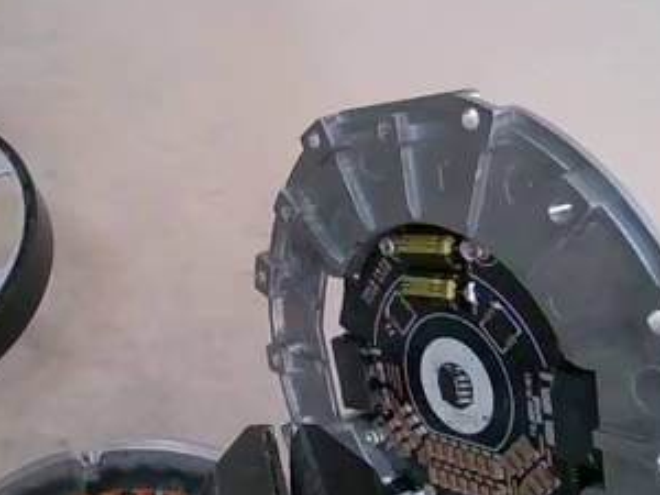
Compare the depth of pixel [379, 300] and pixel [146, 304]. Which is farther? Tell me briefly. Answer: The more distant is pixel [146, 304].
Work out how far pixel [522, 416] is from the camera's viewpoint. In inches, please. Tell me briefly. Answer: Depth: 4.8 inches.
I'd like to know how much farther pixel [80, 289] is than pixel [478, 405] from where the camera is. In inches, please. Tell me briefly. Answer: It's 4.0 inches deeper.
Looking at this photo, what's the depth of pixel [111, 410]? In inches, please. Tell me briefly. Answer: The depth is 8.1 inches.
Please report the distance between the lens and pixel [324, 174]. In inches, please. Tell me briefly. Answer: It's 5.6 inches away.
